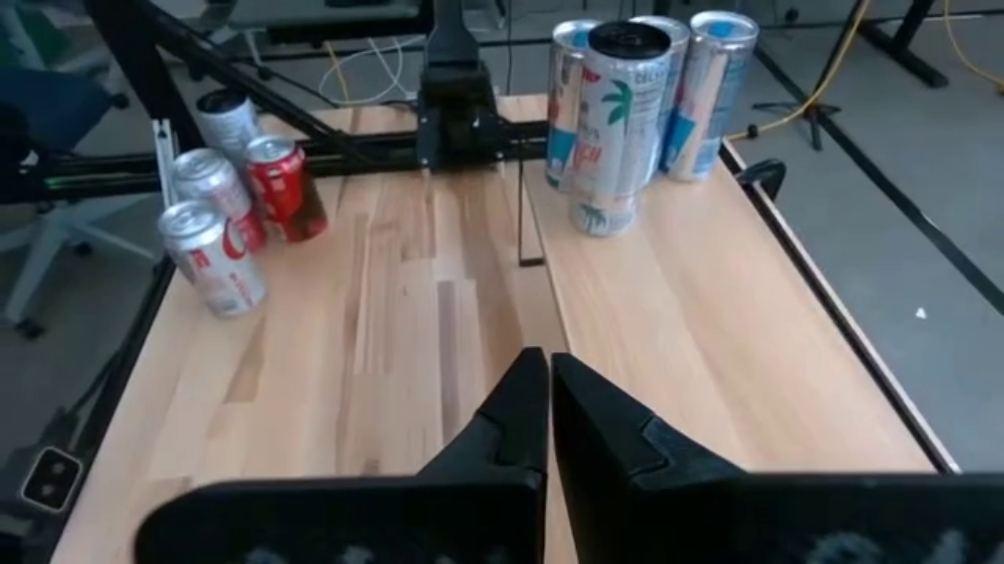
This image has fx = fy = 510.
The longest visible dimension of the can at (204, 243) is 5.1 inches.
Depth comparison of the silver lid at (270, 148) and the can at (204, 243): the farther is the silver lid.
